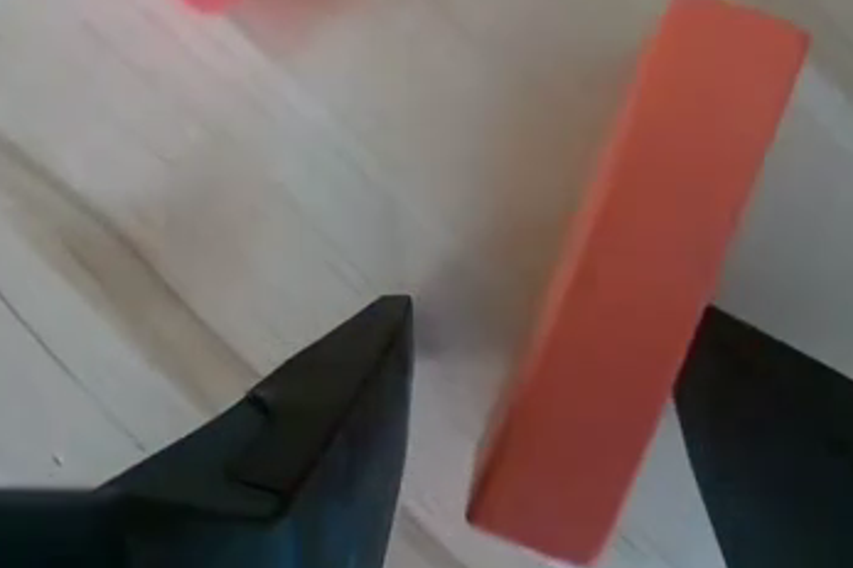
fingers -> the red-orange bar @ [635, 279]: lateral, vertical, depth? Right by 6mm; up by 19mm; back by 21mm
